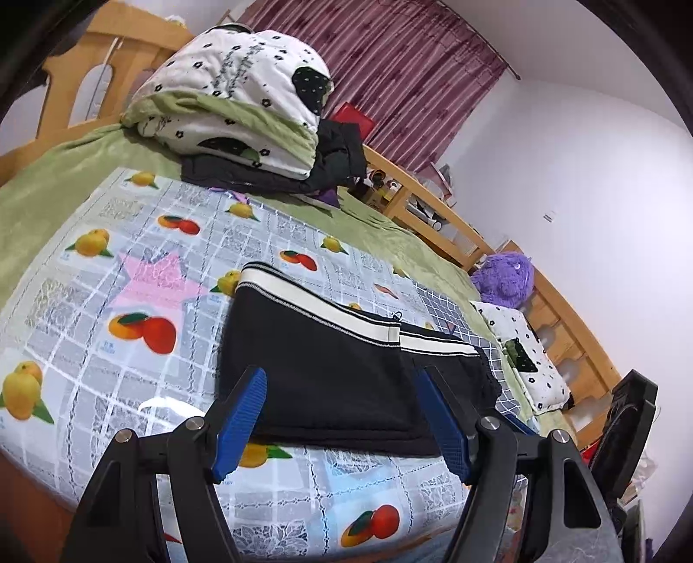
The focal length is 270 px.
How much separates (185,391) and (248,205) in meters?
0.457

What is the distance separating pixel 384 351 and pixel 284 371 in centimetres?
20.5

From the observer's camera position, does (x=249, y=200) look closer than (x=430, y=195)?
Yes

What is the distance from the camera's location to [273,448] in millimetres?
240

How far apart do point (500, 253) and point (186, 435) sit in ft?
5.660

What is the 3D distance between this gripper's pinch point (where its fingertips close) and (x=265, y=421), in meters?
0.134

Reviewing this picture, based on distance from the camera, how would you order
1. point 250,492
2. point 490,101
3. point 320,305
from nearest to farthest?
point 250,492
point 320,305
point 490,101

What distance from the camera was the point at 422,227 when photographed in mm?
1347

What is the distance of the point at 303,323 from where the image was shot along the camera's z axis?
1.155 feet

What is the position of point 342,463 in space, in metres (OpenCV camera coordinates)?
(0.000, 0.189, 0.270)

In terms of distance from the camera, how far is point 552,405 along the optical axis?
2.603ft

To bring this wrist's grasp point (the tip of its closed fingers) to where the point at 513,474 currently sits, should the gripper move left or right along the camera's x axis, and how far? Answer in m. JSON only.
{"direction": "right", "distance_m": 0.047}

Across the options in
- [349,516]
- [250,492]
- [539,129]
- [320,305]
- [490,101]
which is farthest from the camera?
[490,101]

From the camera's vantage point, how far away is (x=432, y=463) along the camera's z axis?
33.2cm

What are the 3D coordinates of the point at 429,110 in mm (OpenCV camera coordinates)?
(844, -1834, 1980)

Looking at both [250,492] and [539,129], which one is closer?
[250,492]

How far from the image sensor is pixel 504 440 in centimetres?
6.3

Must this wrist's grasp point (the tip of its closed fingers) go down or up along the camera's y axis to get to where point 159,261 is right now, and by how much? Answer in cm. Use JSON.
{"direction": "up", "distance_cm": 9.1}

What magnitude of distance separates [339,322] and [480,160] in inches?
99.38

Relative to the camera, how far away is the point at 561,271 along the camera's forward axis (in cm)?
120.2

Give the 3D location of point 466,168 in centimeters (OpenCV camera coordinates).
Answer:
(121.7, -129.8, 218.0)

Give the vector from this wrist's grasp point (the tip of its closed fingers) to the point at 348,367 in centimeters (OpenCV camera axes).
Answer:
(0.9, 5.2, 21.2)

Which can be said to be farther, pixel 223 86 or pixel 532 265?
pixel 532 265

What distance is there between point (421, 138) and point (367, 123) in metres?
0.611

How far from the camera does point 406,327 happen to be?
556 mm

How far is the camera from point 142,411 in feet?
0.591

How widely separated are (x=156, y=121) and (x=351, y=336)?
0.745m
